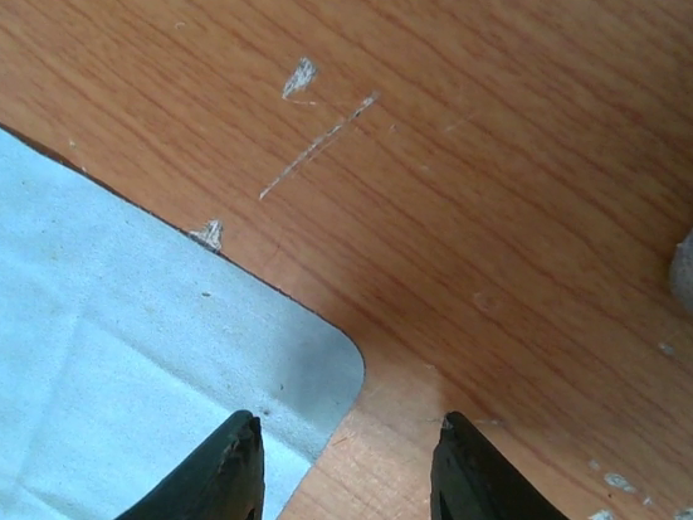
Input: If you measured from the camera, would pixel (493, 484) or pixel (162, 432) be closer?
Output: Pixel (493, 484) is nearer.
Input: If you measured from the camera, would pixel (459, 310) or pixel (476, 479) be closer?
Output: Pixel (476, 479) is nearer.
Input: Give the depth of pixel (125, 275) relative to the camera. In centimetres, please. No need to be exact.
Output: Close to 11 centimeters.
Input: Is it more than 20 centimeters from the camera to pixel (390, 382)?
Output: no
Input: Can you tell how far pixel (8, 365) is from the camera? In centimetres, please. No need to be exact.
Output: Roughly 12 centimeters.
